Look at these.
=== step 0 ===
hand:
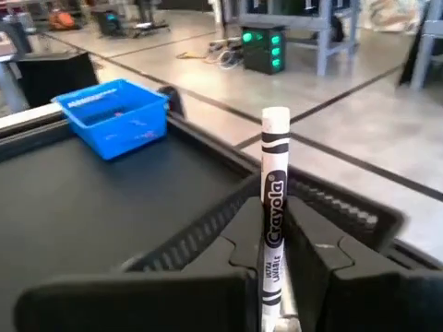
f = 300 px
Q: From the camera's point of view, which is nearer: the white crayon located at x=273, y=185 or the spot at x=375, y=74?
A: white crayon located at x=273, y=185
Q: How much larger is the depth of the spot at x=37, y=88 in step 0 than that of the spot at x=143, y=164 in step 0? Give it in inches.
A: 73.1
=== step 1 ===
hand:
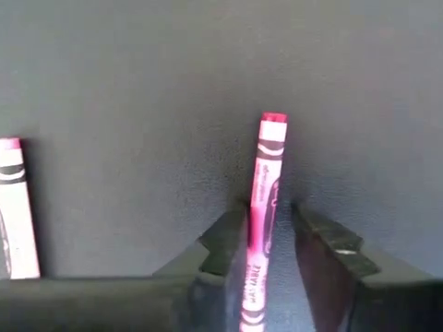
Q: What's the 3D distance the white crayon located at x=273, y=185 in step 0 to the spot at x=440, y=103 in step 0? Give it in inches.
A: 104.2
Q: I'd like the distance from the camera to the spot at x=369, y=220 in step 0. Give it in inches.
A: 8.2
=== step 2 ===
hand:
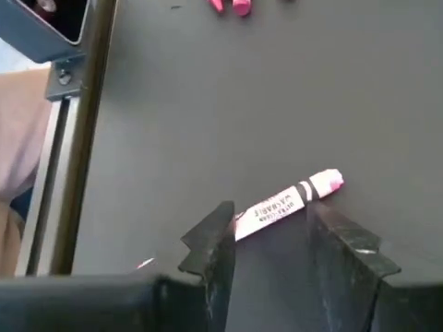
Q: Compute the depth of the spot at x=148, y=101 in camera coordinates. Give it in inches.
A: 6.3
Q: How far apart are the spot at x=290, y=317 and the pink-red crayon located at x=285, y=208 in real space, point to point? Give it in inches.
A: 1.5
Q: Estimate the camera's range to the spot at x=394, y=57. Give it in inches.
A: 4.8
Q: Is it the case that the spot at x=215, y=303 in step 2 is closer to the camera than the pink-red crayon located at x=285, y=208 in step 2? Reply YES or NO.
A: YES
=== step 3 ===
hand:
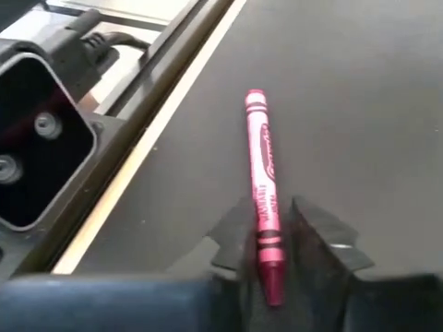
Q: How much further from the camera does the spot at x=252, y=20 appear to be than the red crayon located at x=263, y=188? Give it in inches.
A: 3.2
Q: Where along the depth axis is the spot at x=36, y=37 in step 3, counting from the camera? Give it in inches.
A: 4.4
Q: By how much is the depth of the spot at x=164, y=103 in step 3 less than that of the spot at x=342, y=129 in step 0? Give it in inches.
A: 71.8
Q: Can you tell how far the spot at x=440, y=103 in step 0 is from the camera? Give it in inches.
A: 83.6
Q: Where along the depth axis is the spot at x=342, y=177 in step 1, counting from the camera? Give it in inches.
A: 3.9
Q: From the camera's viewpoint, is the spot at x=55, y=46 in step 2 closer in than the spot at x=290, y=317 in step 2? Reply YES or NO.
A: NO
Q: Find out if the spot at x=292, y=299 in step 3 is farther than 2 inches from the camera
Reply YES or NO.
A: YES
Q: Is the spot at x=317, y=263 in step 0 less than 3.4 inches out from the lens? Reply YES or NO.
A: YES
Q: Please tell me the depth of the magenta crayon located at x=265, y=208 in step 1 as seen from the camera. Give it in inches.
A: 3.6
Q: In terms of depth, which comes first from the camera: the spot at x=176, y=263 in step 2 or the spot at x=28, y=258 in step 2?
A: spot at x=176, y=263 in step 2
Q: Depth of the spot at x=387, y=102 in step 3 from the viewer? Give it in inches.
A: 5.5
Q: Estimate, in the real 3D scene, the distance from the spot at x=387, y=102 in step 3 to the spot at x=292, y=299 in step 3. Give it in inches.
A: 4.1
